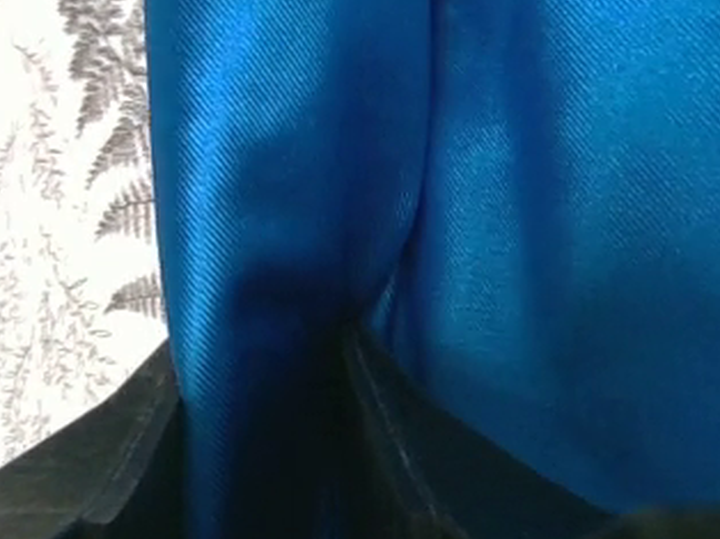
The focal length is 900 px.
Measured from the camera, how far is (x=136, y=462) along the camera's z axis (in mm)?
88

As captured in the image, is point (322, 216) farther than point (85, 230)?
No

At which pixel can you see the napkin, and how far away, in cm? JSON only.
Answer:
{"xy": [647, 14], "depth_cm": 11.2}

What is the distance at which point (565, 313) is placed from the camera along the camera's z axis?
124 millimetres

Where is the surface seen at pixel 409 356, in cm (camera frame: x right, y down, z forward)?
(0.7, 1.3, 14.2)

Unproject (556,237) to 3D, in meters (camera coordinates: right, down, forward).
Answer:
(0.026, -0.004, 0.124)

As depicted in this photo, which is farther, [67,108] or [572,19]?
[67,108]

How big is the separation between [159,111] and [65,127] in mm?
108

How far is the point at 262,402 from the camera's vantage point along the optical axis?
4.78 inches

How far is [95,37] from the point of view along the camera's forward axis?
0.675 ft

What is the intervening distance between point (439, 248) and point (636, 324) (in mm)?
32

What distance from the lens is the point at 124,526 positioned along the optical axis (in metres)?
0.074

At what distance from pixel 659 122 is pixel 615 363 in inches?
1.24

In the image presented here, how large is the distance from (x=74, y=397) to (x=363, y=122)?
0.461 feet

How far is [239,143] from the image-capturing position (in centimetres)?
11.7

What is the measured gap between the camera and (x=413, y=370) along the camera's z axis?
0.142 meters

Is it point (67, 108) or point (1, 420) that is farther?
point (1, 420)

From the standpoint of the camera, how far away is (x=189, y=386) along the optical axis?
0.115 metres
